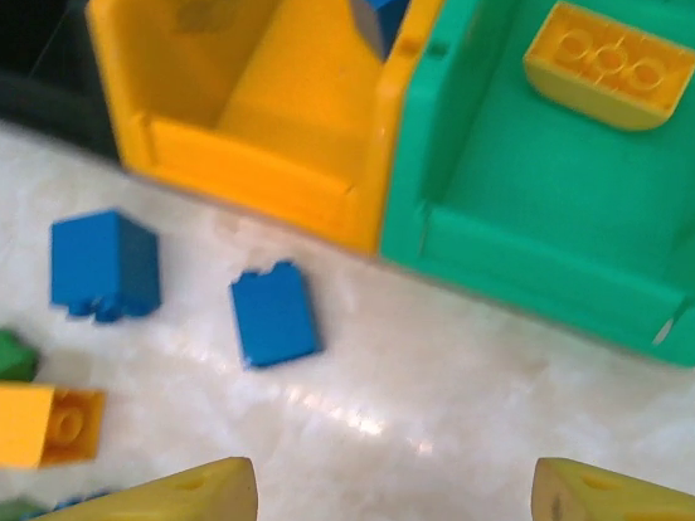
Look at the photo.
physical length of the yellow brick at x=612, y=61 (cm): 6.5
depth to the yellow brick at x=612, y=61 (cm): 20.8
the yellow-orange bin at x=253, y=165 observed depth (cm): 19.3
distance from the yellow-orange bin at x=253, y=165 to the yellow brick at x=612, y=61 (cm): 15.6
